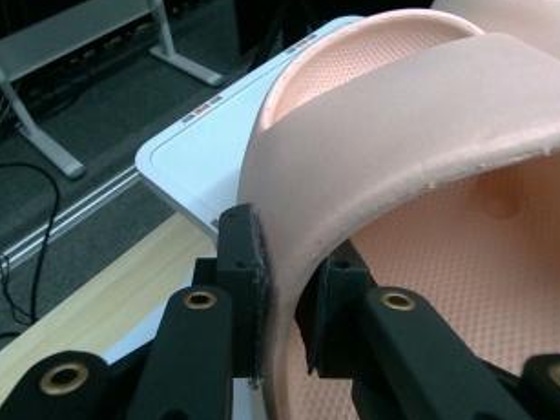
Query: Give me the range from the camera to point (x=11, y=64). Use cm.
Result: 138.8 cm
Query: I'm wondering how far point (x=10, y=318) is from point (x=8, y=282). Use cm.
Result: 13.3 cm
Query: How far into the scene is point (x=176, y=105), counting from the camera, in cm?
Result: 169.6 cm
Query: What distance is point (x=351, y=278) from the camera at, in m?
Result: 0.077 m
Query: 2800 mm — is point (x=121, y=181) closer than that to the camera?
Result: Yes
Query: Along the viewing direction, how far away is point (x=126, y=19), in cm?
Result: 165.7 cm
